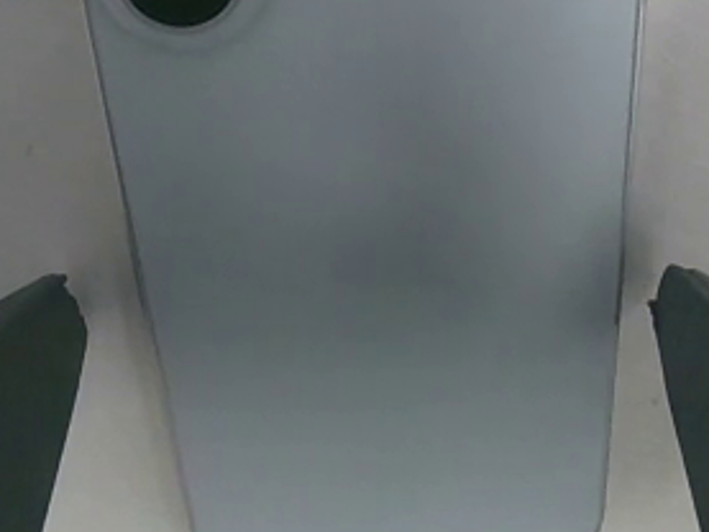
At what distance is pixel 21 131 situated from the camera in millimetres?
139

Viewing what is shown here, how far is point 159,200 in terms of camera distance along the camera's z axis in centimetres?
13.9

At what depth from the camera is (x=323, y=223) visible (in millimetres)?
141

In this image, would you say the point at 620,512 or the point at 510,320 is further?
the point at 620,512

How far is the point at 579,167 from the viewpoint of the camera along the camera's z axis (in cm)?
13.7

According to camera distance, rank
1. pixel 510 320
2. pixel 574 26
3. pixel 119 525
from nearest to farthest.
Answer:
pixel 574 26
pixel 510 320
pixel 119 525

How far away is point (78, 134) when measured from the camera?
140mm

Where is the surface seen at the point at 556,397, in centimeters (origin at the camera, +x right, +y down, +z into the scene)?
(3.2, 2.1, 16.1)

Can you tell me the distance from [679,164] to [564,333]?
31 millimetres

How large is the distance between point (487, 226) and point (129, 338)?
2.36 inches

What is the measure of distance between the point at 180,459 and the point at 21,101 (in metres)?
0.065

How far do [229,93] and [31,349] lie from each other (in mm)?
41

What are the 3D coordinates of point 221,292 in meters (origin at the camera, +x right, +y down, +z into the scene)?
(-0.019, 0.004, 0.148)

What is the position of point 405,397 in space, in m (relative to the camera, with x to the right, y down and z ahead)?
(0.008, 0.021, 0.160)

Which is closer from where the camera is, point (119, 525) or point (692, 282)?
point (692, 282)

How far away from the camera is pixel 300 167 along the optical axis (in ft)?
0.447

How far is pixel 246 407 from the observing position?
0.161m

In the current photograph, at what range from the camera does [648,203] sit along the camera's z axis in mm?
148

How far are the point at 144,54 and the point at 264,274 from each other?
0.122ft

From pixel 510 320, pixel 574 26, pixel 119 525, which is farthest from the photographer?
pixel 119 525

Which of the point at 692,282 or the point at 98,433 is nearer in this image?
the point at 692,282

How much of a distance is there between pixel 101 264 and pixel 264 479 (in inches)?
1.81

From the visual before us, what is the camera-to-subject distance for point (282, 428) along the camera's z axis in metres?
0.163
